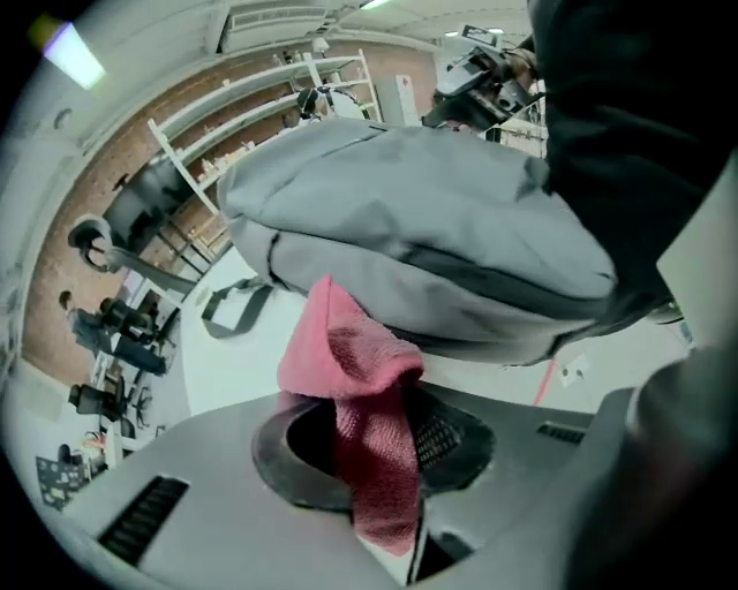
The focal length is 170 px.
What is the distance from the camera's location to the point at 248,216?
17.1 centimetres

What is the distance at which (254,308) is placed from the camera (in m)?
0.267

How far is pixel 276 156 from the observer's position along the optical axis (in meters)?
0.177

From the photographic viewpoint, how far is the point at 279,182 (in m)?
0.164

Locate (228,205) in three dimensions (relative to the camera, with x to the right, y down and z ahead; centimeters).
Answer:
(-18.5, -11.7, 17.6)

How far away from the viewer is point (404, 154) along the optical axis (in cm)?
17.6

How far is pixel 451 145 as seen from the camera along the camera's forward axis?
0.181m

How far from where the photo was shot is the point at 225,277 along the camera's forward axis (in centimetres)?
34.2

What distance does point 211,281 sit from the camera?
1.160 feet

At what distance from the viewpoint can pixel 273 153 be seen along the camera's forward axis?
17.6cm

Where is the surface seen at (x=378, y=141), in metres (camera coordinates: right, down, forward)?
(0.011, -0.205, 0.187)

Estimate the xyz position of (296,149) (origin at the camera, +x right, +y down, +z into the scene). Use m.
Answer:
(-0.098, -0.196, 0.184)

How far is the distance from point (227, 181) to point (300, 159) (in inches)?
4.08

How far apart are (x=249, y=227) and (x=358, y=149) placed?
0.528 feet

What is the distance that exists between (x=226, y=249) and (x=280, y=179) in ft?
3.167
